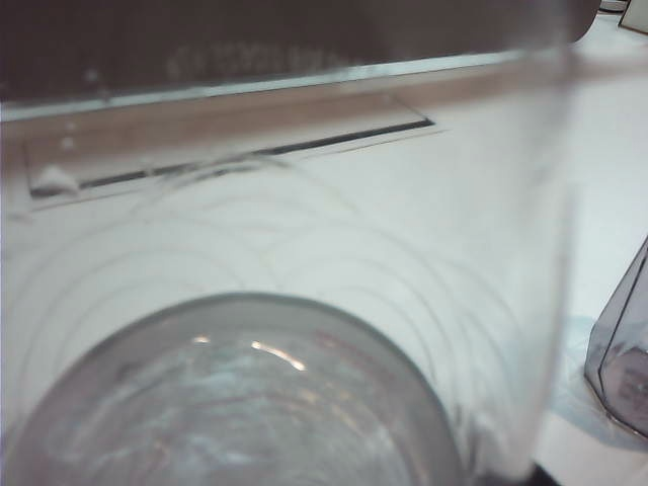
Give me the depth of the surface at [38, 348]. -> about 234 millimeters
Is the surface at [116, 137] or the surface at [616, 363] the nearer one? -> the surface at [616, 363]
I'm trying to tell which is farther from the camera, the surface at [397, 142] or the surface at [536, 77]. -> the surface at [536, 77]
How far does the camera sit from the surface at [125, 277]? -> about 278 millimeters
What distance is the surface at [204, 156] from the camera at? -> about 402 millimeters
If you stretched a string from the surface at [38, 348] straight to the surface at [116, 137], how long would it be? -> about 240 millimeters
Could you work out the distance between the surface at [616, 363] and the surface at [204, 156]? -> about 335 millimeters
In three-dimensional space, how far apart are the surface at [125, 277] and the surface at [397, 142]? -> about 286 millimeters
